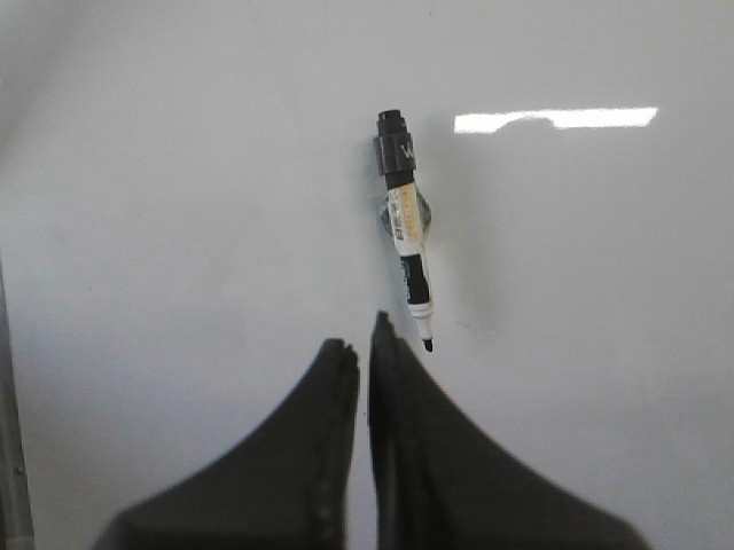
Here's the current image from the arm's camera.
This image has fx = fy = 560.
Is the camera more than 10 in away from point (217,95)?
yep

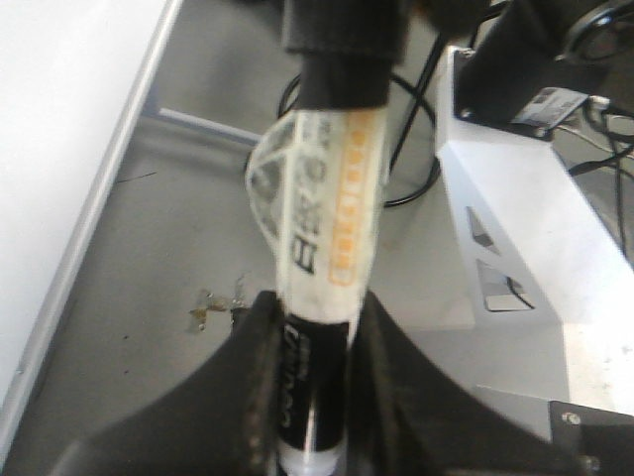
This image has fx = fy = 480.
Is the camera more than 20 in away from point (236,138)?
yep

